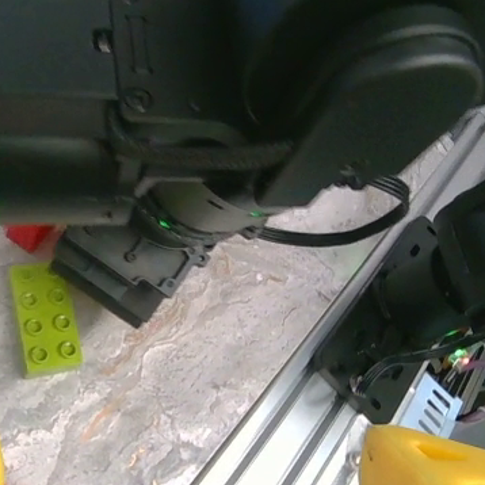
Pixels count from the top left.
What's the depth to the green brick at (x=41, y=296)?
~309 millimetres.
Actual length of the green brick at (x=41, y=296), please.
~64 millimetres.
Planning a pinch grasp on the green brick at (x=41, y=296): how wide is it?
~31 millimetres.
